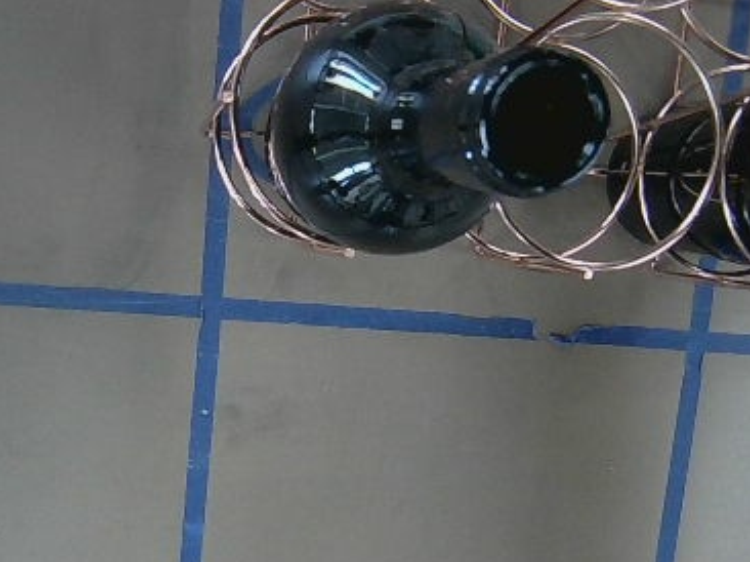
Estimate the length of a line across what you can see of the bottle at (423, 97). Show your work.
Physical size ≈ 6.6 cm
Edges: (378, 5), (481, 216)
Size in the image = √((481 − 378)² + (216 − 5)²) = 235 px
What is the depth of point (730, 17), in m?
0.439
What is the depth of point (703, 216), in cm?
36.0
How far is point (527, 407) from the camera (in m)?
0.455
